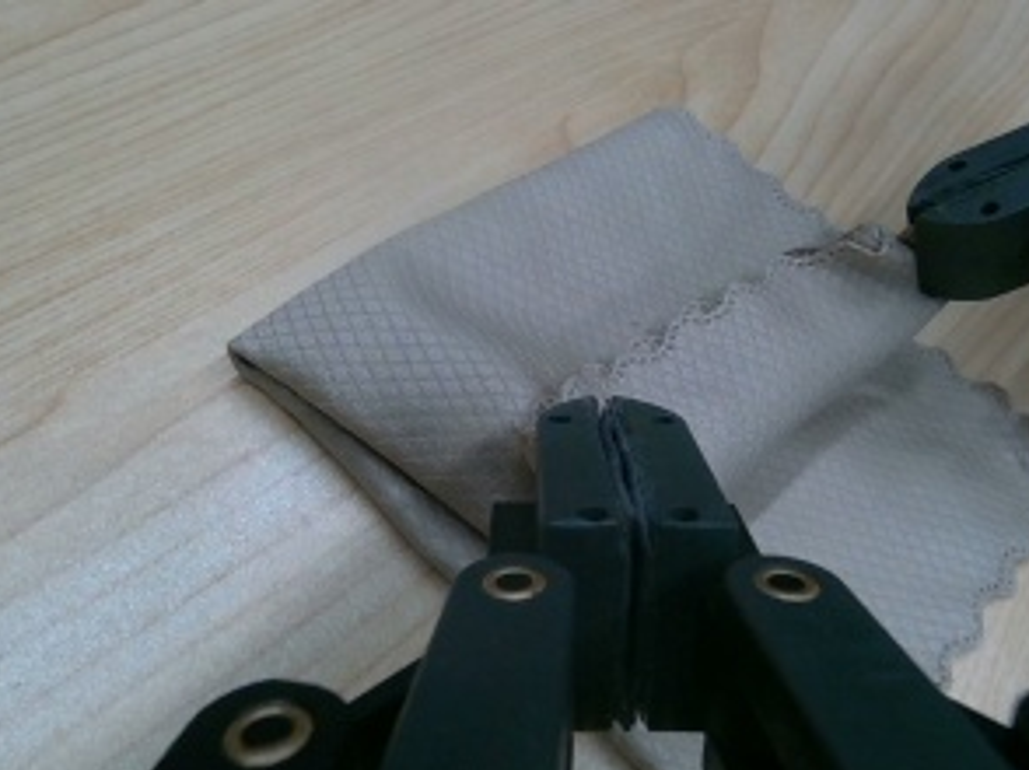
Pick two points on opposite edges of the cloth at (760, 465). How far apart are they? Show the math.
True size ≈ 13.1 cm
Edge pixels: (414, 232), (979, 614)
Size in the image = √((979 - 414)² + (614 - 232)²) = 682 px
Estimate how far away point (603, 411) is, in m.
0.106
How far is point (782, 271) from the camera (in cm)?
13.8
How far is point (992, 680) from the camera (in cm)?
13.1
